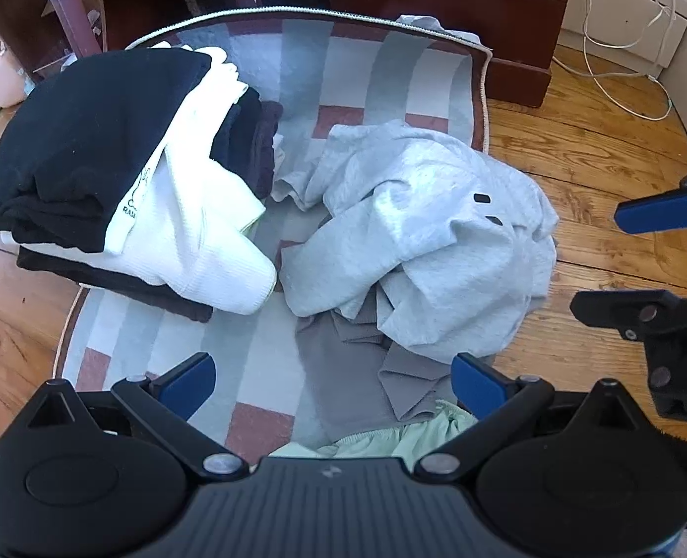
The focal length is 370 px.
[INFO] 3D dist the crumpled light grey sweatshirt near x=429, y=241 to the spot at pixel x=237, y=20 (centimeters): 33.9
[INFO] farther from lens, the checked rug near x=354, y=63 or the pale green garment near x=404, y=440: checked rug
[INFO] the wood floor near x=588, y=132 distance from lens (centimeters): 49.3
